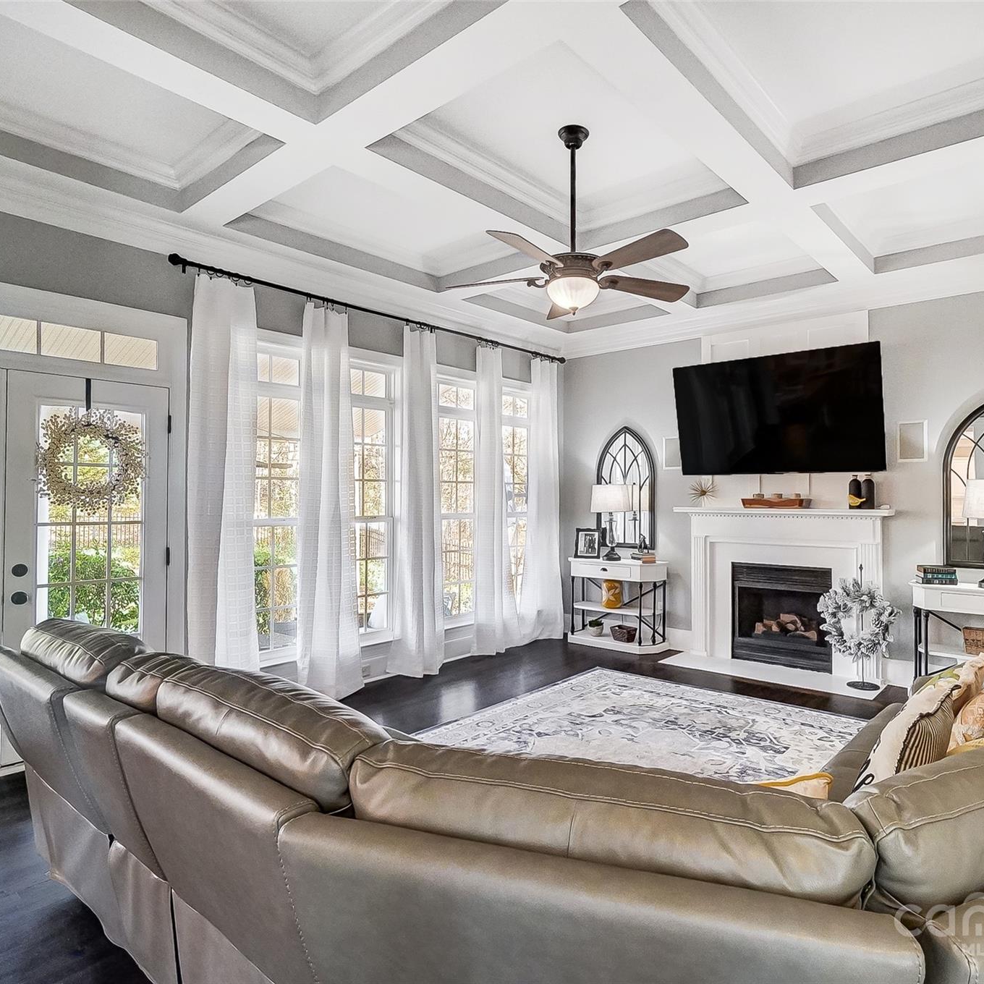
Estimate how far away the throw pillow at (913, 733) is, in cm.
169.7
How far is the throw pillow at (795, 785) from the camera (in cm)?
153.1
